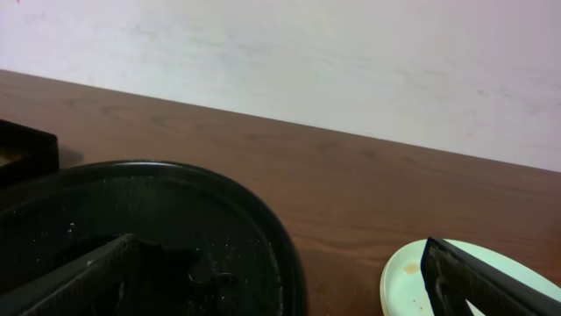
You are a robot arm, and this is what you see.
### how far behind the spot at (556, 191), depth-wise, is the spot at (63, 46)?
11.8 centimetres

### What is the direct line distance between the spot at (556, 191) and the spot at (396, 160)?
28.0 centimetres

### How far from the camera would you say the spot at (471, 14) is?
47.1 centimetres

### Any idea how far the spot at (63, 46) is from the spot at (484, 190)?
88.6 centimetres

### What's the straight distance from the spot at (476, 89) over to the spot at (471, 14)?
13.3 centimetres

